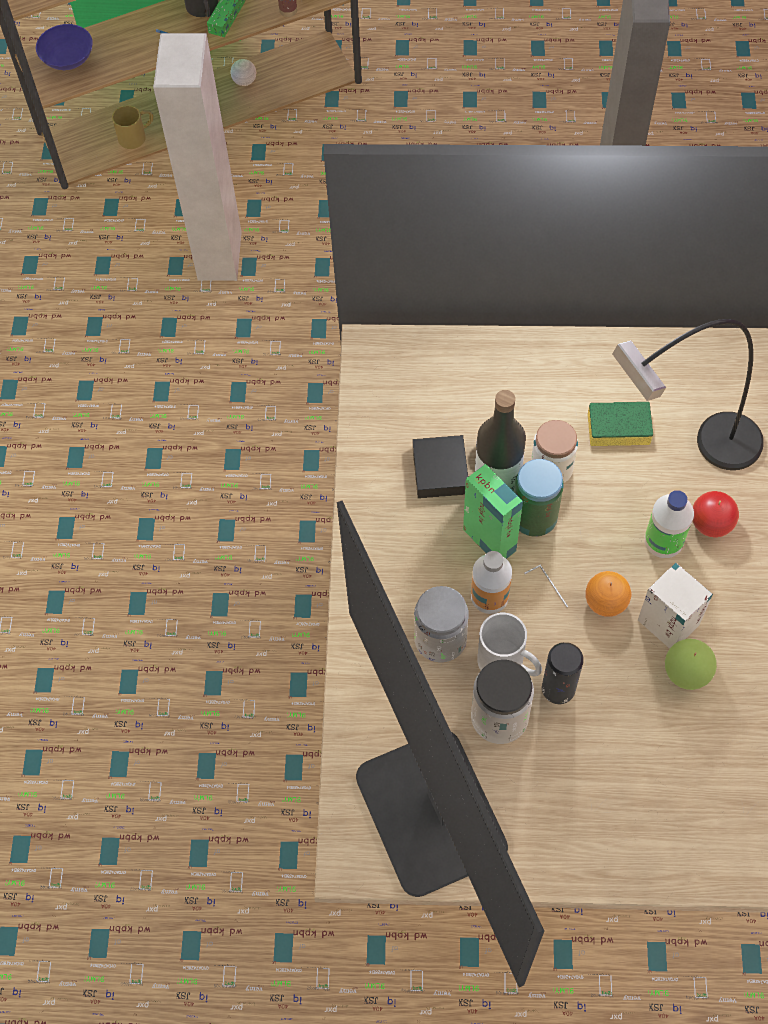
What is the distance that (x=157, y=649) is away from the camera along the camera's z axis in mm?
3292

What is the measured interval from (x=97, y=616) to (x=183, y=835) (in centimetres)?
55.6

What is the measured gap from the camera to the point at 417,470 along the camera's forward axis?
95.63 inches

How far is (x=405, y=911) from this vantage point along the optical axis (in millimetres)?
3014

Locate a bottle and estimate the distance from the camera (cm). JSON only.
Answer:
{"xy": [669, 525], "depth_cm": 228.5}

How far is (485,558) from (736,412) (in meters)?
0.57

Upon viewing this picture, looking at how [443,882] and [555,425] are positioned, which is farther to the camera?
[555,425]

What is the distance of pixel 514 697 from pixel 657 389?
1.608 ft

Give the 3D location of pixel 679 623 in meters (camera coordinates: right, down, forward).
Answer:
(0.449, 0.169, 2.216)

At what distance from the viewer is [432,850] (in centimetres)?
216.0

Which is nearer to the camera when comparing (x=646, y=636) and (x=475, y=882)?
(x=475, y=882)

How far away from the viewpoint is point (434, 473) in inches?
95.50

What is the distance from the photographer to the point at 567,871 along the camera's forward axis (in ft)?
7.06

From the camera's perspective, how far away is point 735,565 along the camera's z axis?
2.37m

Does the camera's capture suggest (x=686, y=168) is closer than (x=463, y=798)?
No

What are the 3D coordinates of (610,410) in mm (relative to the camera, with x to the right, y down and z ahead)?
(384, -172, 2469)

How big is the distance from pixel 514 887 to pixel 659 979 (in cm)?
143.4

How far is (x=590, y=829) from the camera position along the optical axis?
2.18 meters
